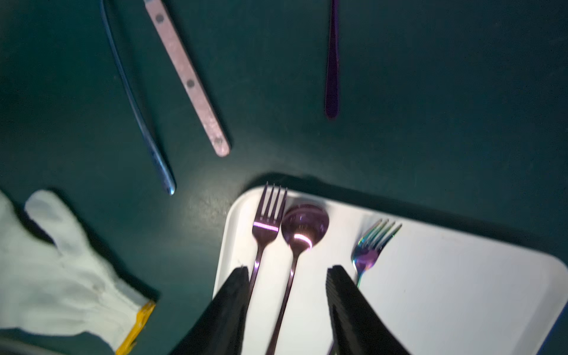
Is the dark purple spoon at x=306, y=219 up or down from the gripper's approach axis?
Down
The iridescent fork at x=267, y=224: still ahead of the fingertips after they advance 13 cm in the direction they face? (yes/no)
No
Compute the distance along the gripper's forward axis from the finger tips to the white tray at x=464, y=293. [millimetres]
64 mm
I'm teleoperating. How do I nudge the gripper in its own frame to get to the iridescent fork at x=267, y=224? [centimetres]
Left 2.0 cm, then down 3.3 cm, then forward 7.8 cm
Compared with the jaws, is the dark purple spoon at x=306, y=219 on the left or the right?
Right
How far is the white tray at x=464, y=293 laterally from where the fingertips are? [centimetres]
Right 17.3 cm
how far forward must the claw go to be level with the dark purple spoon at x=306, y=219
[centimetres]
7.0 cm
